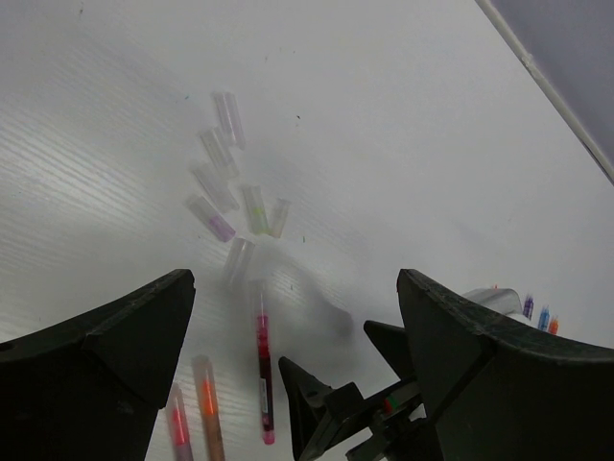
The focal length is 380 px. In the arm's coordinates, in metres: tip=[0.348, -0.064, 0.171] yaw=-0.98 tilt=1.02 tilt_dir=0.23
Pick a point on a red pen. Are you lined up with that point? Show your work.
Red pen: pixel (259, 285)
Spot straight below the gripper: (197, 263)
Gap right in the picture ≈ 0.051 m
Gap up in the picture ≈ -0.020 m
Picture right, in the arm's axes = (cos(yaw), sin(yaw)) = (cos(-0.98), sin(-0.98)) = (0.557, -0.830)
Picture up, in the arm's axes = (-sin(yaw), cos(yaw)) = (0.830, 0.557)
Move = gap right × picture right + gap up × picture up = 0.051 × (0.557, -0.830) + (-0.020) × (0.830, 0.557) = (0.012, -0.053) m
Target = tip + move = (0.348, -0.064) + (0.012, -0.053) = (0.360, -0.117) m
Distance to move = √(0.012² + (-0.053)²) = 0.054 m
Lined up (within 0.02 m)? 0.054 ≥ 0.02, so no
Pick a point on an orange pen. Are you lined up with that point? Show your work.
Orange pen: pixel (201, 364)
Spot straight below the gripper: (197, 263)
Gap right in the picture ≈ 0.004 m
Gap up in the picture ≈ -0.078 m
Picture right, in the arm's axes = (cos(yaw), sin(yaw)) = (cos(-0.98), sin(-0.98)) = (0.557, -0.830)
Picture up, in the arm's axes = (-sin(yaw), cos(yaw)) = (0.830, 0.557)
Move = gap right × picture right + gap up × picture up = 0.004 × (0.557, -0.830) + (-0.078) × (0.830, 0.557) = (-0.063, -0.047) m
Target = tip + move = (0.348, -0.064) + (-0.063, -0.047) = (0.285, -0.111) m
Distance to move = √((-0.063)² + (-0.047)²) = 0.079 m
Lined up (within 0.02 m)? 0.079 ≥ 0.02, so no
